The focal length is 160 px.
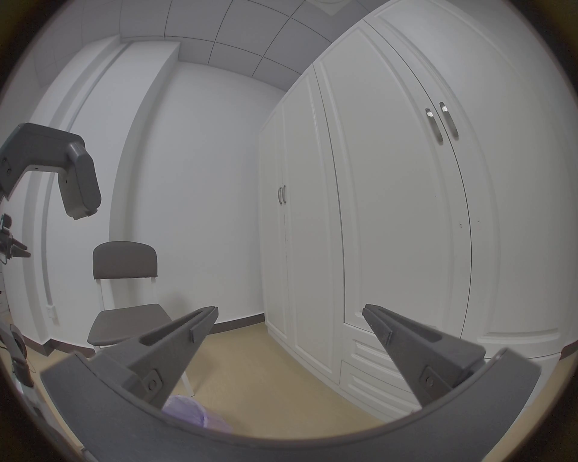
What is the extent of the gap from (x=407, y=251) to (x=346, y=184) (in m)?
0.304

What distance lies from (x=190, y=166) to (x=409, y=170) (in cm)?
145.9

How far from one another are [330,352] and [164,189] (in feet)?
4.992

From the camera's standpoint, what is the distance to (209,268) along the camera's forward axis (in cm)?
117.0

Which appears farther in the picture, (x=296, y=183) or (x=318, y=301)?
(x=296, y=183)

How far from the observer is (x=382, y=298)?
416mm

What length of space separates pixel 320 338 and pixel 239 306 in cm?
87.7

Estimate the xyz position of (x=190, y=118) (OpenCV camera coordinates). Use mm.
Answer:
(-929, -1066, 1125)

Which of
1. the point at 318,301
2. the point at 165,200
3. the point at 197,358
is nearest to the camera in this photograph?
the point at 318,301

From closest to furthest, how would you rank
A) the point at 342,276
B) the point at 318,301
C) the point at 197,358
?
1. the point at 342,276
2. the point at 318,301
3. the point at 197,358

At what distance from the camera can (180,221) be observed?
107.7 cm

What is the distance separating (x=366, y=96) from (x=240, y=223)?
1243mm

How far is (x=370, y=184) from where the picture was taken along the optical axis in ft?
1.480

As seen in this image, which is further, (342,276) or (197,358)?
(197,358)

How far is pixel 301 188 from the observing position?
75.5 cm

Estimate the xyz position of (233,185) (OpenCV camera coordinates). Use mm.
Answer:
(-500, -420, 1334)

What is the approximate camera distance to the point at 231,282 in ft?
4.115

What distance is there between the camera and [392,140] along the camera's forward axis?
1.220 ft

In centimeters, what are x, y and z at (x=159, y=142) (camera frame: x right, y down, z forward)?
(-110.3, -76.1, 98.3)

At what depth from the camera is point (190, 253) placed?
1102 millimetres

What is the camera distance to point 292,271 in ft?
2.753

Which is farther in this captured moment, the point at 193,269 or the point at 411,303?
the point at 193,269

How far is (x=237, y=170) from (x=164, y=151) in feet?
2.247
